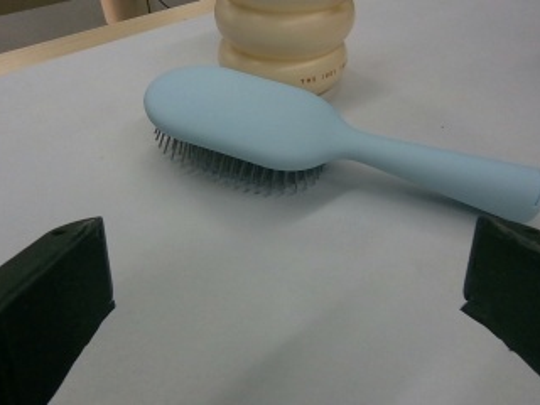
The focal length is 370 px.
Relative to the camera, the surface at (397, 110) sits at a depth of 11 inches.
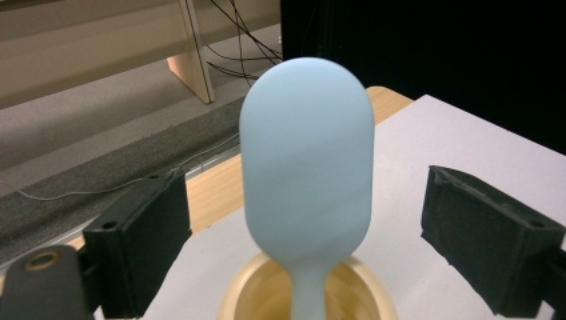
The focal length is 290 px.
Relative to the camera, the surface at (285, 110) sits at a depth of 6 inches.
